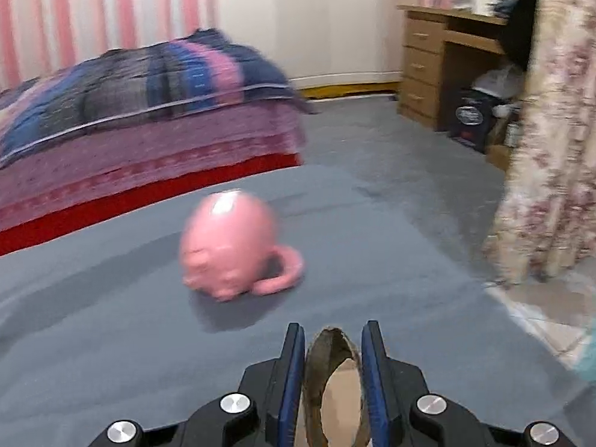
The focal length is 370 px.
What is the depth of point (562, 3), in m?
0.559
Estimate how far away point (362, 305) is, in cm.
30.9
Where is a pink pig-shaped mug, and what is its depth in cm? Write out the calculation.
Position in the image: (233, 254)
Edge pixels: (231, 190), (246, 293)
Span in the image = sqrt((246 - 231)**2 + (293 - 190)**2) = 104 px
Physical span ~ 9.0 cm
Depth = focal length * physical span / span in the image = 370 * 9.0 / 104 = 32.0 cm
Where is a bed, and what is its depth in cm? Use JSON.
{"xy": [80, 130], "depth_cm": 90.0}
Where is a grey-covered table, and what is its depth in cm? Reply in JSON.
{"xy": [32, 342], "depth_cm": 25.4}
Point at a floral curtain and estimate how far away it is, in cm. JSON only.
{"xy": [591, 148], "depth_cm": 75.9}
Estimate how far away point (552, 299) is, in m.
0.986
